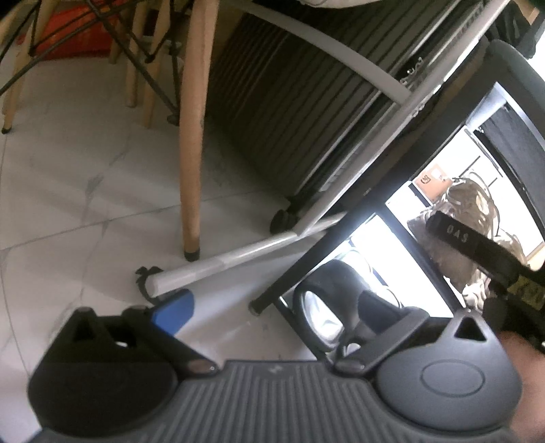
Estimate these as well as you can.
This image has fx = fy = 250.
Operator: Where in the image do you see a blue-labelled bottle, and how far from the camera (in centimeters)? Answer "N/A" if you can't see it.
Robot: N/A
Operator: how far is it the pale tiled floor at <68, 204> to the point at <147, 367>
I need it in centimeters. No need to be exact. Answer in a sentence. Answer "N/A" if you can't see it.
Robot: The 3D distance between the pale tiled floor at <68, 204> and the point at <147, 367> comes to 40 cm.
Operator: Point to a black shoe, then give the depth in centimeters. Answer "N/A" if you can't see it.
Robot: <327, 303>, 37 cm
Operator: Depth ordering question: the point at <332, 357> in front of the point at <382, 256> relative to the camera? (Y/N)
Robot: Y.
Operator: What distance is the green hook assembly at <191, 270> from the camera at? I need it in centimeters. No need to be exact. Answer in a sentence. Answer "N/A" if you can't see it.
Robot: N/A
